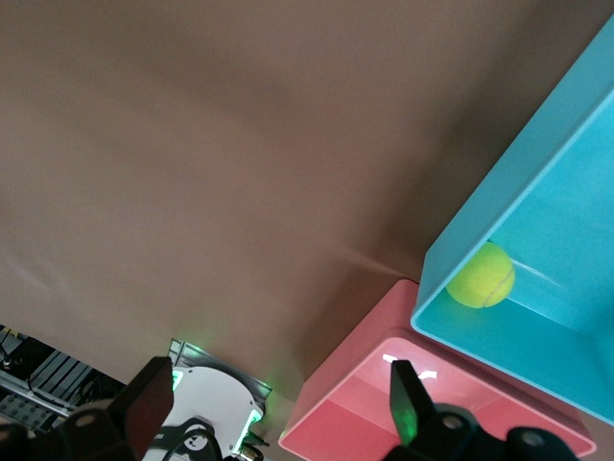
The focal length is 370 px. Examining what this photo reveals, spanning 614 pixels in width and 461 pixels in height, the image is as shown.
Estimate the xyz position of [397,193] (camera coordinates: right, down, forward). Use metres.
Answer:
(0.100, -0.043, 0.420)

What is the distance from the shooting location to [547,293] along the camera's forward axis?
0.43 m

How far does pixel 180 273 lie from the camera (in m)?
0.54

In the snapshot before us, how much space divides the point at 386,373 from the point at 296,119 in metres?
0.40

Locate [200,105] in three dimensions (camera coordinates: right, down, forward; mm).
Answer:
(-116, -135, 395)

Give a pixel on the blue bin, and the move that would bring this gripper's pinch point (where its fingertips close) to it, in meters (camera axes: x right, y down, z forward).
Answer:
(561, 206), offset (0.266, -0.085, 0.209)

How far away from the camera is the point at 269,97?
1.244 ft

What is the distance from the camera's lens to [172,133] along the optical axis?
41.9 cm

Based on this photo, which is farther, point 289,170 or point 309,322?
point 309,322

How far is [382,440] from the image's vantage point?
630 mm

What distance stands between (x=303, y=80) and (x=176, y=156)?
0.580 ft

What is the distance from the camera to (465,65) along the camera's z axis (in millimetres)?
338

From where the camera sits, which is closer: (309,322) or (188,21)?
(188,21)

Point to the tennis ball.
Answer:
[481,275]

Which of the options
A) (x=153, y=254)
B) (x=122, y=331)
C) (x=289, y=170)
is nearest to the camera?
(x=289, y=170)

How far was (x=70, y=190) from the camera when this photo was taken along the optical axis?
0.49 m

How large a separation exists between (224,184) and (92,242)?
244mm

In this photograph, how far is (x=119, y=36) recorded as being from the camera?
0.37 metres

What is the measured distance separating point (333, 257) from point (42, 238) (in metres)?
0.43
